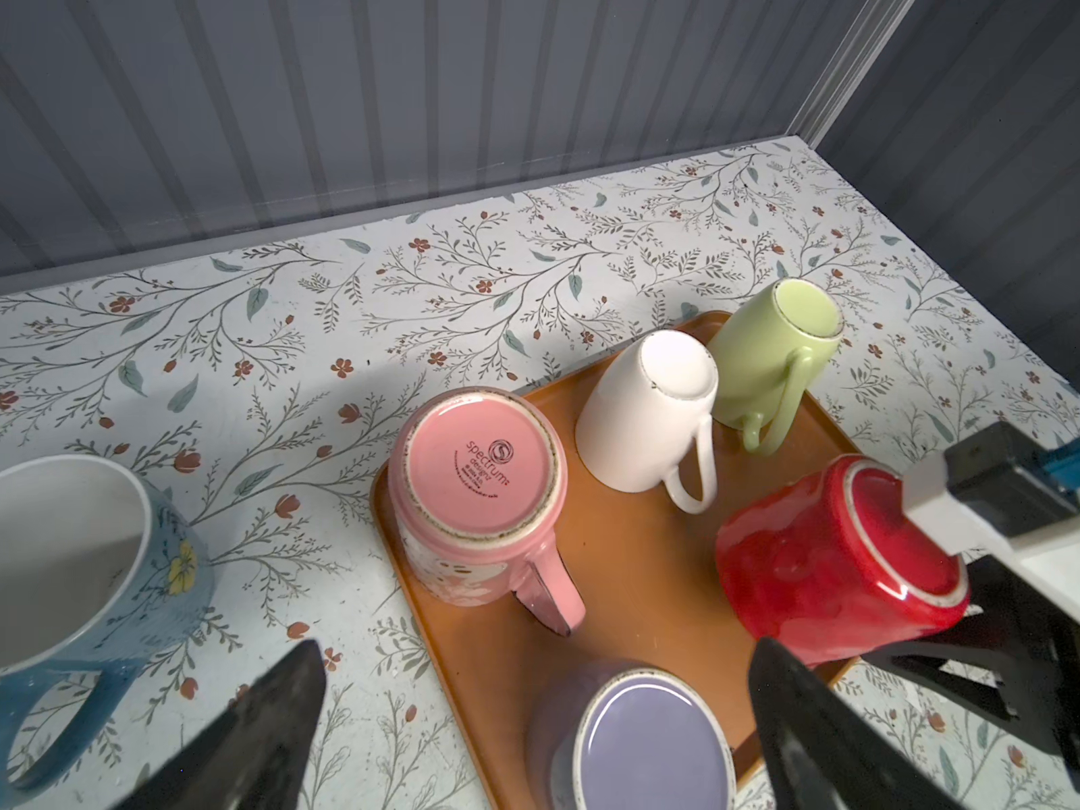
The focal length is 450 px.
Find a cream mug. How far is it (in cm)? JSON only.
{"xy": [775, 344], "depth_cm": 32.6}
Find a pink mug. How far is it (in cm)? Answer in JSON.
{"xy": [478, 460], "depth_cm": 21.7}
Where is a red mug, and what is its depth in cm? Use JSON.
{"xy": [834, 578], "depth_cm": 20.7}
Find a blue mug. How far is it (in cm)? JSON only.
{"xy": [56, 575], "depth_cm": 23.4}
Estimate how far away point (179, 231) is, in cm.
40.7
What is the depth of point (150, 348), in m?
0.34
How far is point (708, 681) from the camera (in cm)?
29.4
